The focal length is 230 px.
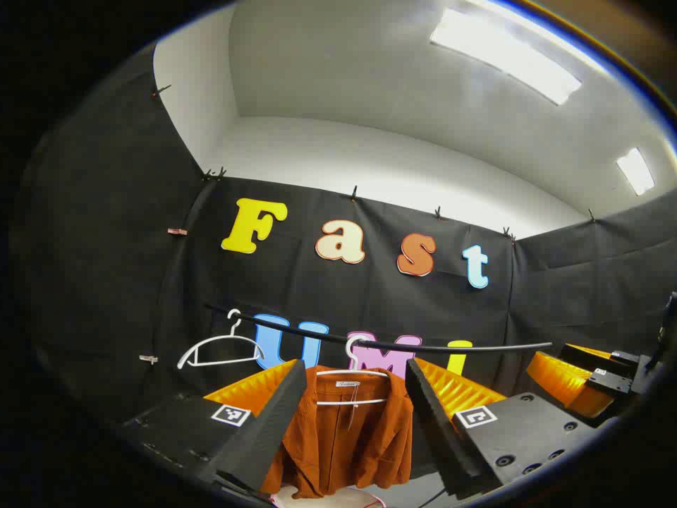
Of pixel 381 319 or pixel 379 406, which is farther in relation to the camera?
pixel 381 319

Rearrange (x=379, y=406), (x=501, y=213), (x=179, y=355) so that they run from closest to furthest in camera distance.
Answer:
1. (x=379, y=406)
2. (x=179, y=355)
3. (x=501, y=213)

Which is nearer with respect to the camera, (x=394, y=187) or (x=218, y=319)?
(x=218, y=319)

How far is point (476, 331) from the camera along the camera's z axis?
0.94 m

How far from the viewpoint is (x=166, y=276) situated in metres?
0.88

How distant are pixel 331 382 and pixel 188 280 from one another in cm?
89.7

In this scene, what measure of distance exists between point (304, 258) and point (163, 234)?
2.384ft

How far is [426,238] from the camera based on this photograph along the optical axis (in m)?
1.09

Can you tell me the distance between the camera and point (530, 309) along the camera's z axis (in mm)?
796

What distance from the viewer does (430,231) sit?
43.77 inches

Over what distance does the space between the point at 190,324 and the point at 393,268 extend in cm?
103.7

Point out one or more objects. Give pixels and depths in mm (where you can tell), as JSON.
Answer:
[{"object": "rust-orange jacket", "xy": [343, 442]}, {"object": "empty white hanger", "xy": [220, 348]}, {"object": "black rail", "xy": [400, 347], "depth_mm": 405}]

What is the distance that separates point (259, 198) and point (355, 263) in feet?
2.06

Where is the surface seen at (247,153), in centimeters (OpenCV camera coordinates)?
(-87.6, -107.3, 182.6)

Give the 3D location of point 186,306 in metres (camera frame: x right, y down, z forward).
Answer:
(-0.747, 0.283, 0.894)

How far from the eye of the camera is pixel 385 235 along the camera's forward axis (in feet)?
3.62

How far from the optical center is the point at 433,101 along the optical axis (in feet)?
4.78

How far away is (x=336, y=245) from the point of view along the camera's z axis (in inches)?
41.65
